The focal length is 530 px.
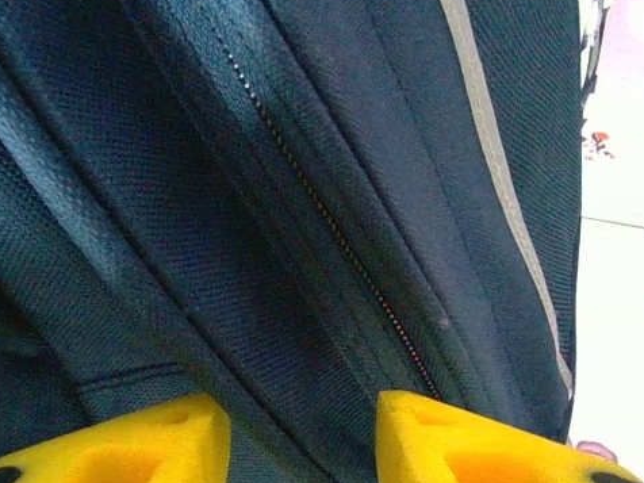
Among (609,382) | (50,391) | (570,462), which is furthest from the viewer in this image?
(609,382)

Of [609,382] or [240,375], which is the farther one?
[609,382]

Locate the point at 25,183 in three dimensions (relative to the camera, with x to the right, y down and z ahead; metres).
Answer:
(-0.043, -0.008, 0.075)

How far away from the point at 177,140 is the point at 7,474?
0.049 metres

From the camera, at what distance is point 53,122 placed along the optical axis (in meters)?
0.070

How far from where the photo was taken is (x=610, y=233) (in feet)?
2.744

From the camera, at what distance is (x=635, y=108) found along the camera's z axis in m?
0.604

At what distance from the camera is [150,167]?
0.253 feet

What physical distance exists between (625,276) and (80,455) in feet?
2.878

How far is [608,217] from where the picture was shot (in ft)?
2.734

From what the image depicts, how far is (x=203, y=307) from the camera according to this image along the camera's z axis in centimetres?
8.2

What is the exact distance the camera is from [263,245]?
8.7 centimetres

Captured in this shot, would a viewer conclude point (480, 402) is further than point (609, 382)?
No

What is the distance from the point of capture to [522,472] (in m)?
0.071

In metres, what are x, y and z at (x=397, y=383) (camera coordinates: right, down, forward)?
(0.014, 0.027, 0.103)

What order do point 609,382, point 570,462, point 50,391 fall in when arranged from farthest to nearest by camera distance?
point 609,382 → point 50,391 → point 570,462

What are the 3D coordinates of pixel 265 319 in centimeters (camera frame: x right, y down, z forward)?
(-0.9, 1.3, 8.7)

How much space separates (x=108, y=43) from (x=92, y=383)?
5.9 centimetres

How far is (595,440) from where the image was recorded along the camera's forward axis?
73.5 cm

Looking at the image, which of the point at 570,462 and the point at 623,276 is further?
the point at 623,276

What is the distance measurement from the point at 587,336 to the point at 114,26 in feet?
2.777

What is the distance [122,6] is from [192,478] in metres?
0.064

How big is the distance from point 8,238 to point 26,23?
0.032 meters
